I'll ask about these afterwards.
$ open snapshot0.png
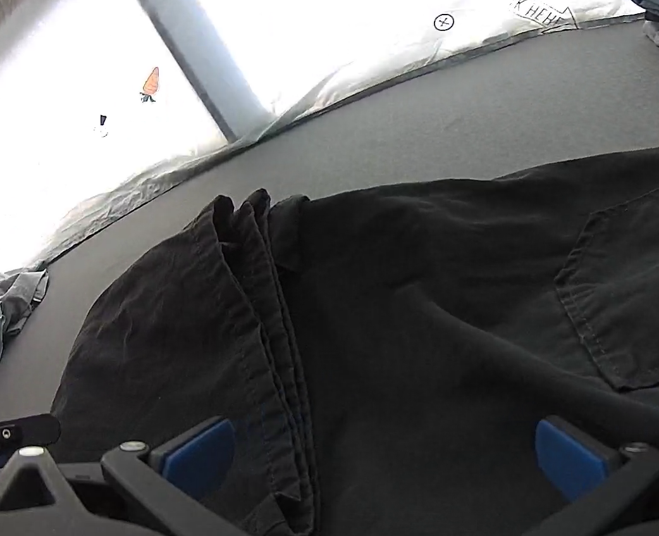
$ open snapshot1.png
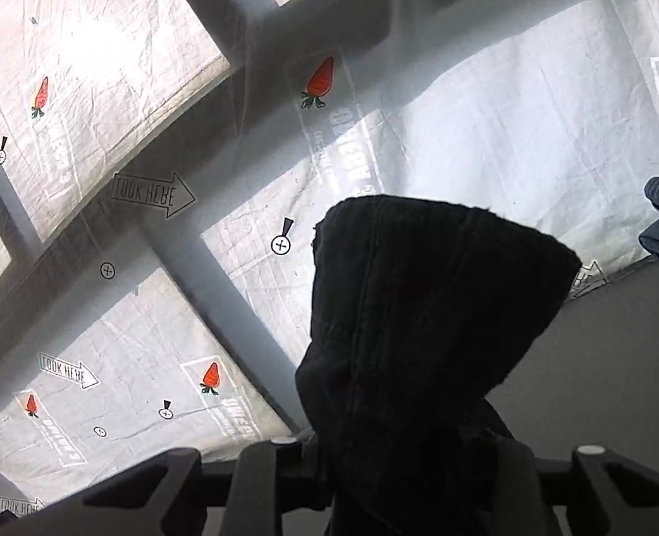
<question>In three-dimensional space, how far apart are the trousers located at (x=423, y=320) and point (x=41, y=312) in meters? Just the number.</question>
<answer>0.804</answer>
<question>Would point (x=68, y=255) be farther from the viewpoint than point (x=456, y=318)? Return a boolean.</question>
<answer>true</answer>
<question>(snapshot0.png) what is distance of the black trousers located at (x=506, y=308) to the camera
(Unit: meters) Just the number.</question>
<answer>0.219</answer>
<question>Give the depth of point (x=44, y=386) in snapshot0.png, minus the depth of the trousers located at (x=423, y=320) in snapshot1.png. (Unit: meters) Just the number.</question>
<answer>0.416</answer>
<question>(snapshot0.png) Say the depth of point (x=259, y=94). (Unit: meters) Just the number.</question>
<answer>0.646</answer>
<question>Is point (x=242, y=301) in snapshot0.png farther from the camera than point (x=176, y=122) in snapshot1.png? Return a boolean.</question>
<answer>false</answer>
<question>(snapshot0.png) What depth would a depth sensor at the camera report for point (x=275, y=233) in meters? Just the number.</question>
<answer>0.286</answer>
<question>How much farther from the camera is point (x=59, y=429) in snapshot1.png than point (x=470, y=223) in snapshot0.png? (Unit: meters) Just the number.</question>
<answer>0.548</answer>
